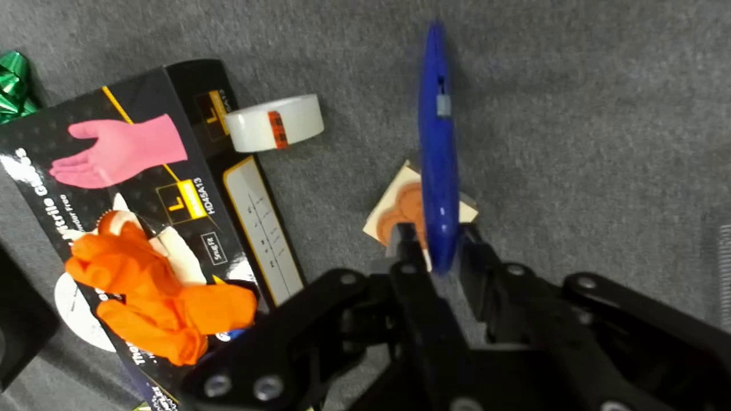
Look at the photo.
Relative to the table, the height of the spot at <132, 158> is two inches.
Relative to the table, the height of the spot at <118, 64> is zero inches.
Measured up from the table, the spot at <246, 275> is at two inches.
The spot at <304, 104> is one inch above the table.
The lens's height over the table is ten inches.
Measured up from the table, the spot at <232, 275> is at two inches.
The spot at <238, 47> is zero inches above the table.
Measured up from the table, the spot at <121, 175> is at two inches.
